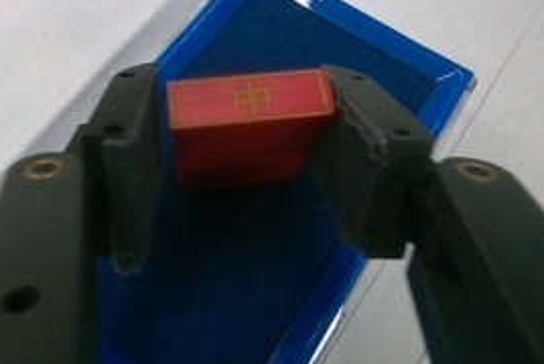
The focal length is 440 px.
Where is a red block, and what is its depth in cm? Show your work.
Pixel: (250, 120)
Endpoints: (174, 136), (330, 122)
Apparent size = √((330 - 174)² + (136 - 122)²) = 157 px
True size ≈ 3.1 cm
Depth = focal length × true size / apparent size = 440 × 3.1 / 157 = 8.7 cm
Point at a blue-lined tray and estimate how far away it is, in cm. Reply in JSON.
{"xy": [220, 318], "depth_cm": 11.0}
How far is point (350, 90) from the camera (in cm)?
8.9
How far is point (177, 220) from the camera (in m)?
0.120
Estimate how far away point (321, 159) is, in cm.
9.4
